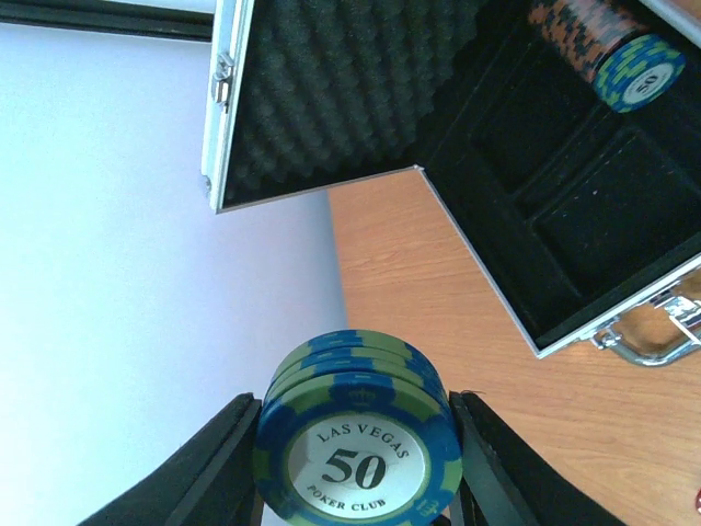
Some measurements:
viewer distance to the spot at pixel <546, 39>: 29cm
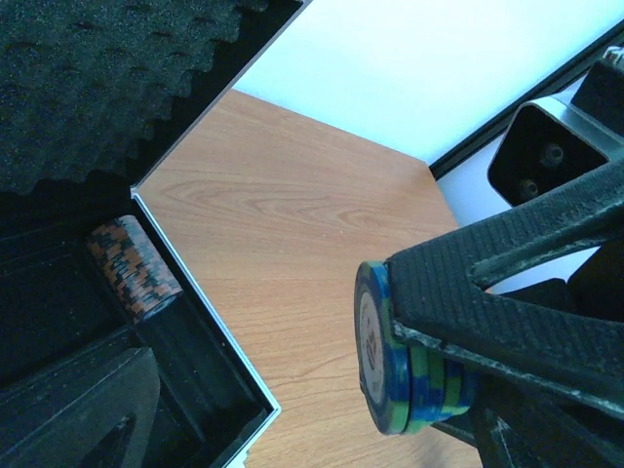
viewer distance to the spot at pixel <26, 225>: 23cm
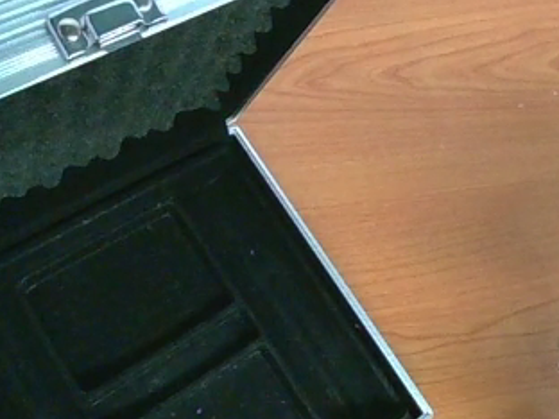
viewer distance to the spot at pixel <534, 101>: 52cm
